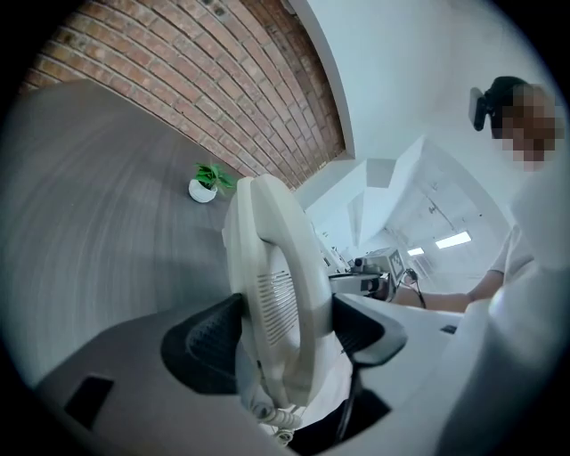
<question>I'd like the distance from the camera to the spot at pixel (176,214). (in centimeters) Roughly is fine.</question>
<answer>20 centimeters from the camera.</answer>
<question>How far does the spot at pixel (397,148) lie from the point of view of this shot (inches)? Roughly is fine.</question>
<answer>Estimated at 27 inches.</answer>
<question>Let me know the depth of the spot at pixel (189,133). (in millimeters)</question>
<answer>I'd estimate 411 millimeters.</answer>
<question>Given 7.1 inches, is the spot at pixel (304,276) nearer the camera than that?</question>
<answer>Yep.</answer>
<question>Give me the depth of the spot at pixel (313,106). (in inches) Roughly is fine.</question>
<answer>22 inches, roughly.</answer>
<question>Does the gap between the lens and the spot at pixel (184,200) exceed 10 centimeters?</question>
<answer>Yep.</answer>
